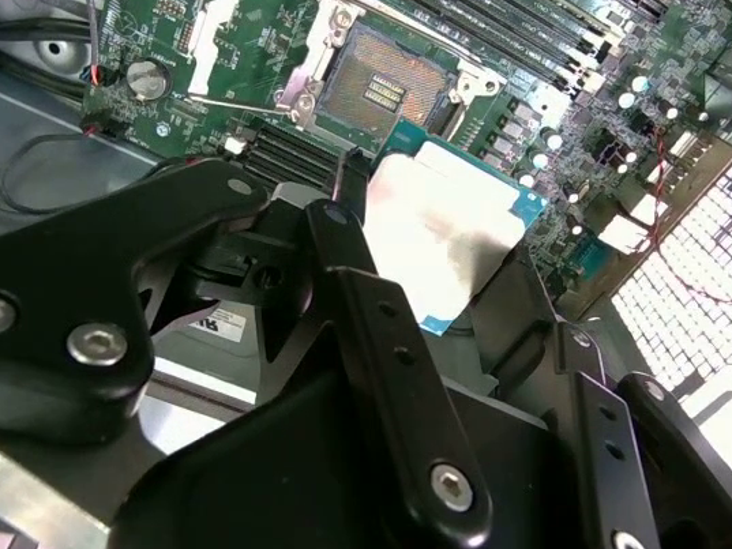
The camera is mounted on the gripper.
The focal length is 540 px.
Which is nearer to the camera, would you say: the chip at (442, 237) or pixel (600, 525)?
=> pixel (600, 525)
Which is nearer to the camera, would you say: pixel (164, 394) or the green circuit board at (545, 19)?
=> pixel (164, 394)
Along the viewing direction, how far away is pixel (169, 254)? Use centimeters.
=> about 8.8 centimeters
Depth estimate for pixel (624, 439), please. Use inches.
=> about 3.4 inches
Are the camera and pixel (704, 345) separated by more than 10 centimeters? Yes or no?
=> yes
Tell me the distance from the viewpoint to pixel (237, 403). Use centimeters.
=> about 19.7 centimeters
